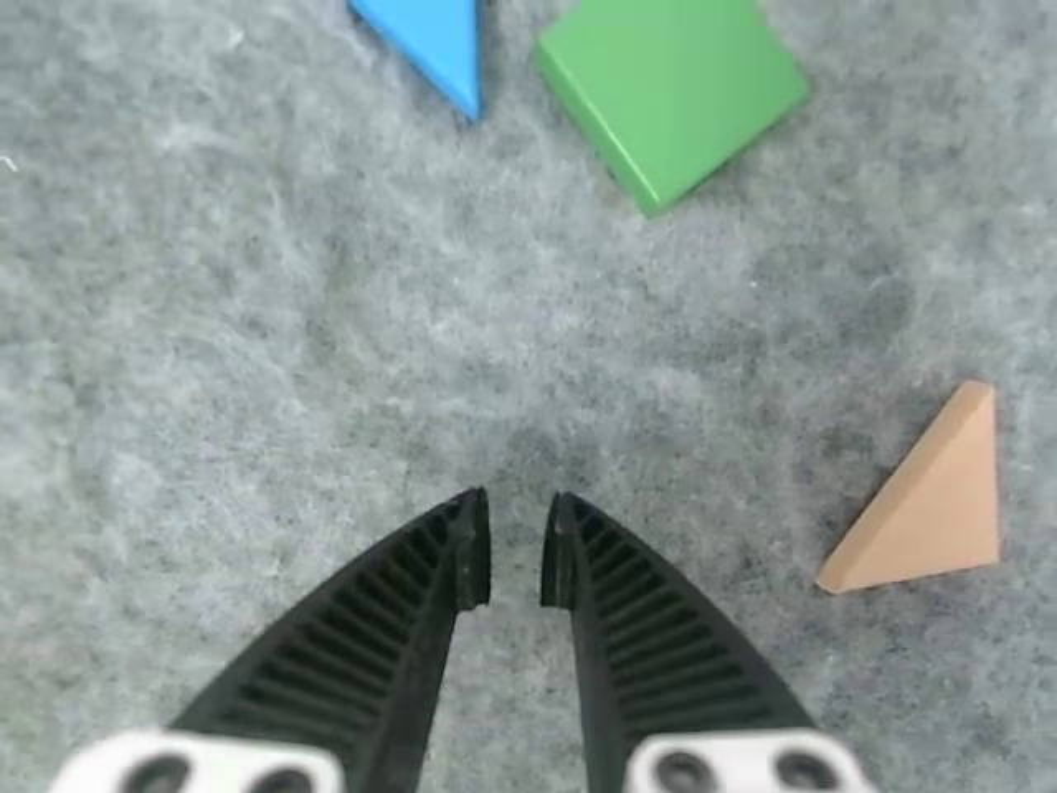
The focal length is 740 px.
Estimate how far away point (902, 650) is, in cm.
14.9
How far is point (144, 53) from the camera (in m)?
0.125
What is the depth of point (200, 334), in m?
0.129
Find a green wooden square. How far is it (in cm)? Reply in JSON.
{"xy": [669, 85], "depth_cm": 12.7}
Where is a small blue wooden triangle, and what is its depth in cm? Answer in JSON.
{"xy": [426, 33], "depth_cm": 12.3}
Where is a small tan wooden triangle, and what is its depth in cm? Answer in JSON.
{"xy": [925, 498], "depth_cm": 13.8}
